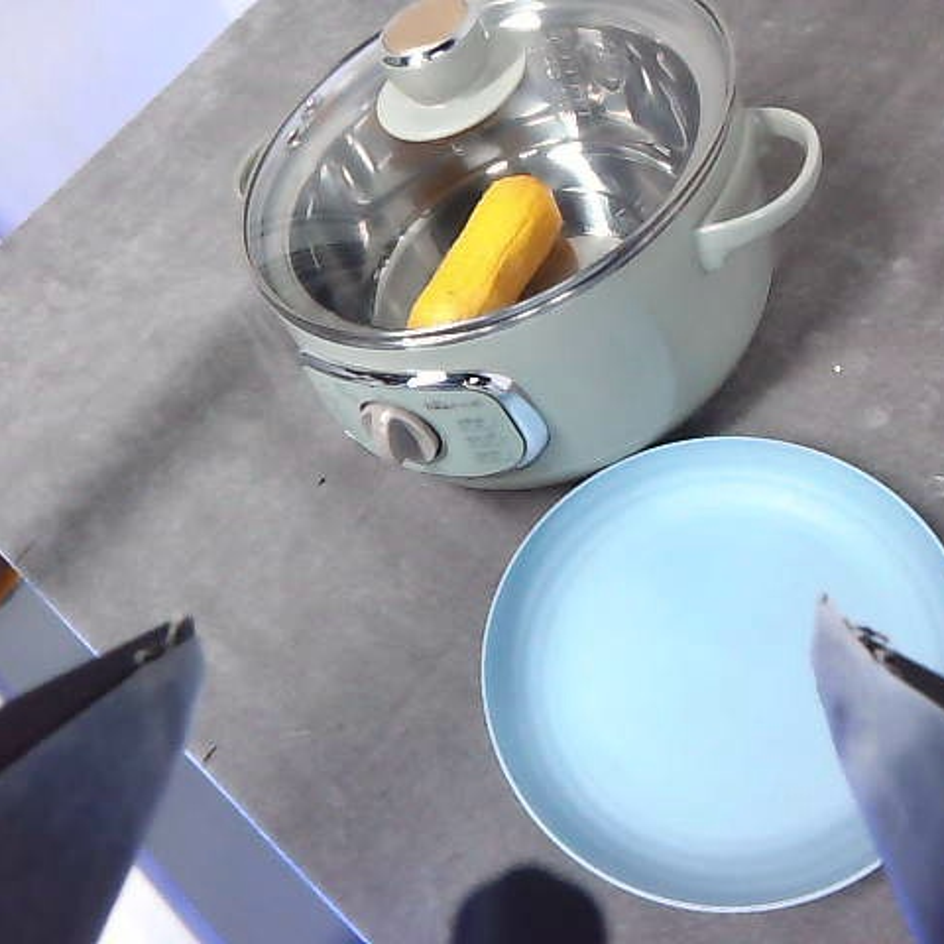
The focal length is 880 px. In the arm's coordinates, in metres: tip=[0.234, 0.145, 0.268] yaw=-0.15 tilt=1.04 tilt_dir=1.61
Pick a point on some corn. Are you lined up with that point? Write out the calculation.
Corn: at (488, 250)
Going straight down, the gripper lands at: (697, 922)
Offset right in the image ≈ -0.062 m
Offset up in the image ≈ 0.293 m
Image right, in the arm's axes = (cos(yaw), sin(yaw)) = (cos(-0.15), sin(-0.15)) = (0.989, -0.149)
Image up, in the arm's axes = (-sin(yaw), cos(yaw)) = (0.149, 0.989)
Move = offset right × image right + offset up × image up = -0.062 × (0.989, -0.149) + 0.293 × (0.149, 0.989) = (-0.018, 0.299) m
New position = tip + move = (0.234, 0.145) + (-0.018, 0.299) = (0.216, 0.444) m
Length of the move = √((-0.018)² + 0.299²) = 0.300 m
Lined up (within 0.02 m)? 0.300 ≥ 0.02, so no
